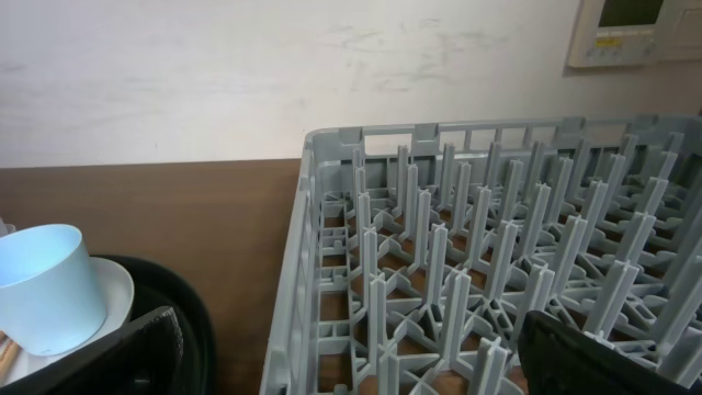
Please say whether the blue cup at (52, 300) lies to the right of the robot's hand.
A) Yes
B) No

B) No

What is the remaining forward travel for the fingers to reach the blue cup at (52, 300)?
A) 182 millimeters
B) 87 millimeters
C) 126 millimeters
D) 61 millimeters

C) 126 millimeters

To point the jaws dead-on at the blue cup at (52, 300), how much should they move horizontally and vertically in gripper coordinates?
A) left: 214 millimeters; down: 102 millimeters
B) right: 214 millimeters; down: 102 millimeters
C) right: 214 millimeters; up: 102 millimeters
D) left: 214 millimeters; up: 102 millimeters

A) left: 214 millimeters; down: 102 millimeters

